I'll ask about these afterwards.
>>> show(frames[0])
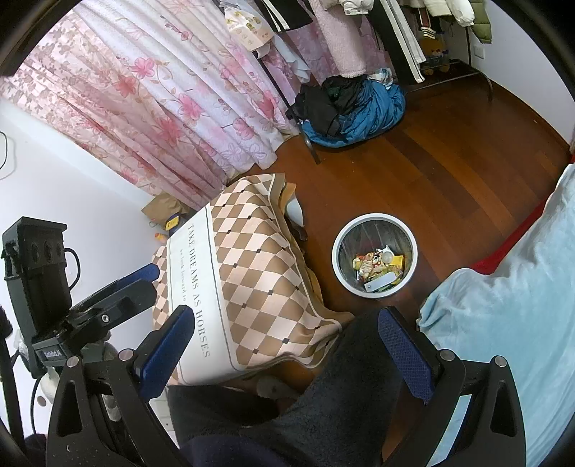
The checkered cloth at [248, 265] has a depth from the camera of 22.3 in.
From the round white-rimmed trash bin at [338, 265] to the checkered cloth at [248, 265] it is 10.0 in.
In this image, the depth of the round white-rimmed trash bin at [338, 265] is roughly 24.4 in.
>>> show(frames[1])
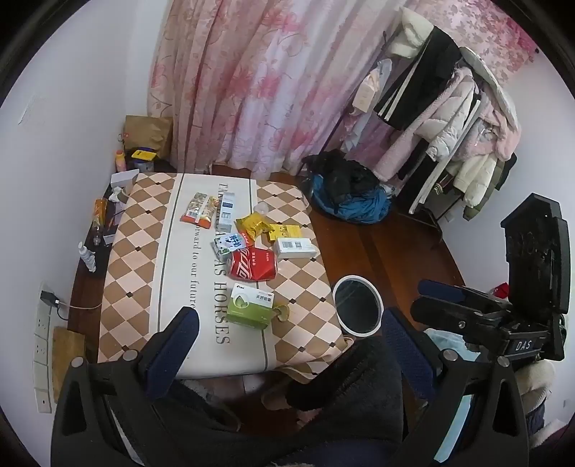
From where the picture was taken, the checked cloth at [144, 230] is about 18.4 in away.
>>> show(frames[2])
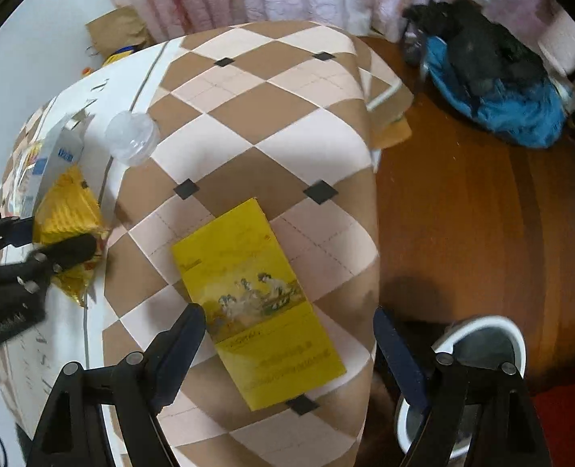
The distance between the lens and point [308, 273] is 4.7 in.
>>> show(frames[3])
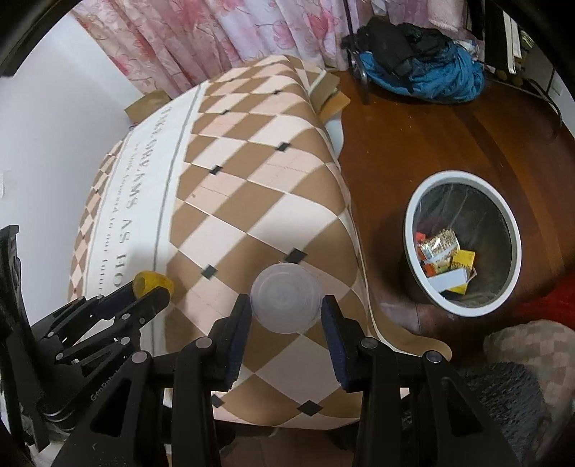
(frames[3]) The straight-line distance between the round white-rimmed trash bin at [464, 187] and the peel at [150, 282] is 18.8 in.
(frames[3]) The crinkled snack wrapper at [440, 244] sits 14.7 in from the camera.
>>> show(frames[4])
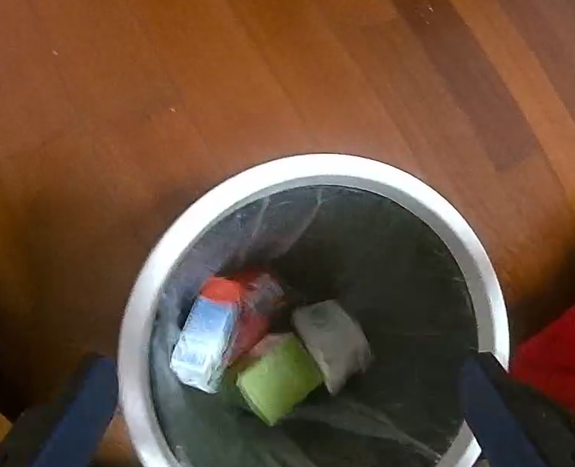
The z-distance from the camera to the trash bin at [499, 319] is 11.3 in.
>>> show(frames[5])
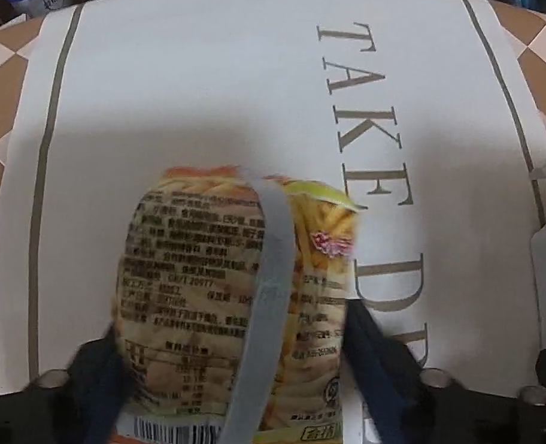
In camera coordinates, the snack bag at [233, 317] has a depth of 3.4 in.
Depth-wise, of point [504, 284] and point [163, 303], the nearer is point [163, 303].
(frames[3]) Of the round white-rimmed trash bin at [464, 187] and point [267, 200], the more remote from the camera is the round white-rimmed trash bin at [464, 187].
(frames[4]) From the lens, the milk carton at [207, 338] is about 15.2 in away.
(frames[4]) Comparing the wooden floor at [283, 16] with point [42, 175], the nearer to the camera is point [42, 175].
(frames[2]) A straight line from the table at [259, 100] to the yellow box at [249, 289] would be 4.5 in long.
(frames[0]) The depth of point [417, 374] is 2.4 in.
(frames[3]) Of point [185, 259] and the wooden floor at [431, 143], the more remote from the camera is the wooden floor at [431, 143].
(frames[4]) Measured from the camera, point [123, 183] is 19.9 in away.
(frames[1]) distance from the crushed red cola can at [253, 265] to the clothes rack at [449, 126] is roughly 45.0 in
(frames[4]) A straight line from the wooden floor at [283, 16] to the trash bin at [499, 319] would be 19.5 in long.
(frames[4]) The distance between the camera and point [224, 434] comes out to 13.6 in.
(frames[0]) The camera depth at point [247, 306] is 20.5 in.
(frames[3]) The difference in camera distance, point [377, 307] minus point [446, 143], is -13.8 in.
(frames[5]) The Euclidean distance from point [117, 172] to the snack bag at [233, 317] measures 3.0 in.
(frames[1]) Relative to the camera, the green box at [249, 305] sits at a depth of 16.1 in.
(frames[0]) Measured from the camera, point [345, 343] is 14.6 in away.
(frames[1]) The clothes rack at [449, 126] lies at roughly 30.6 in from the camera.
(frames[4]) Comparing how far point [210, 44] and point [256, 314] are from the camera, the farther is point [210, 44].
